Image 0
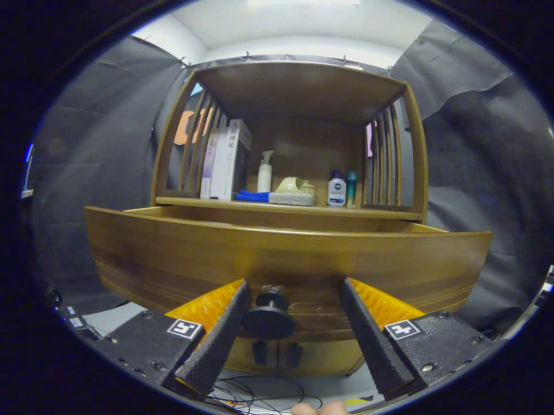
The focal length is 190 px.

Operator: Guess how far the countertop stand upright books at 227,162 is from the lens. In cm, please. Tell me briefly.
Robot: Estimated at 49.4 cm.
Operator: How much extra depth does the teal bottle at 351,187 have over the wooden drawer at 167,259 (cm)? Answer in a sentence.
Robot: It's 45.6 cm farther away.
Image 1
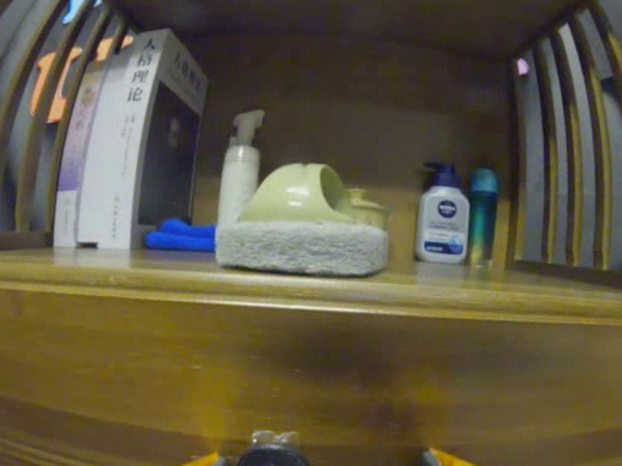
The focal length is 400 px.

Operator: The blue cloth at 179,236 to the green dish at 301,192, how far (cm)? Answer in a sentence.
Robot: I get 20.0 cm.
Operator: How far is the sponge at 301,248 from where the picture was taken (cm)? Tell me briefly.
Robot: Estimated at 15.5 cm.
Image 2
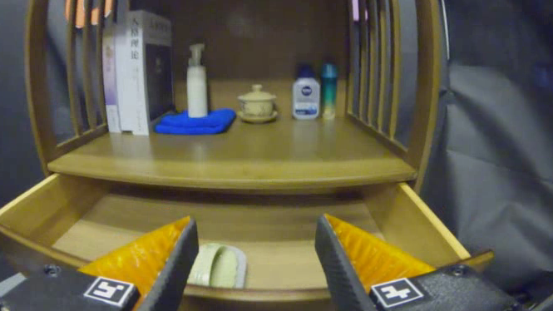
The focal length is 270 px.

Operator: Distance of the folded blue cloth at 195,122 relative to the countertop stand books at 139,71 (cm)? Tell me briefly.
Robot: Around 15.6 cm, point to point.
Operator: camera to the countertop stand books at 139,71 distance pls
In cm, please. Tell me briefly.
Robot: 42.1 cm from the camera.
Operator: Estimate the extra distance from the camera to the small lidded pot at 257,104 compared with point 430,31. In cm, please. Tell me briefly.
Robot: 29.1 cm.
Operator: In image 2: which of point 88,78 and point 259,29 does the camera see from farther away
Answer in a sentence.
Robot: My answer is point 259,29.
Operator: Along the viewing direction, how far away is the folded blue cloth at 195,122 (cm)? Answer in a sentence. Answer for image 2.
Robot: The folded blue cloth at 195,122 sits about 48.7 cm away.
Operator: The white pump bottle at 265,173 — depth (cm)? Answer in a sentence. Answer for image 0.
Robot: The white pump bottle at 265,173 sits about 60.0 cm away.
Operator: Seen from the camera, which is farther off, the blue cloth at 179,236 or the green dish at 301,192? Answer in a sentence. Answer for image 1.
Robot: The blue cloth is further.
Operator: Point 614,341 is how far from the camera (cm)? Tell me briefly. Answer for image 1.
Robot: Somewhere near 12.6 cm.
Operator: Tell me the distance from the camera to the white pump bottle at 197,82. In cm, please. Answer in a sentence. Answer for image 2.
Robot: It's roughly 54.4 cm from the lens.
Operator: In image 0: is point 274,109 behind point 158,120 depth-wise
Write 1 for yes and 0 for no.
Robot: 0
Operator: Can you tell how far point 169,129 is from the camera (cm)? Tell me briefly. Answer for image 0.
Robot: 30.7 cm.
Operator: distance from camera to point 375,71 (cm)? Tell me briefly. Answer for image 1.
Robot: Maybe 50.0 cm.
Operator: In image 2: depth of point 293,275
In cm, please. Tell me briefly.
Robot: Maybe 29.0 cm.
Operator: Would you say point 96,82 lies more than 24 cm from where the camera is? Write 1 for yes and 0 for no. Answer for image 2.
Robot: 1
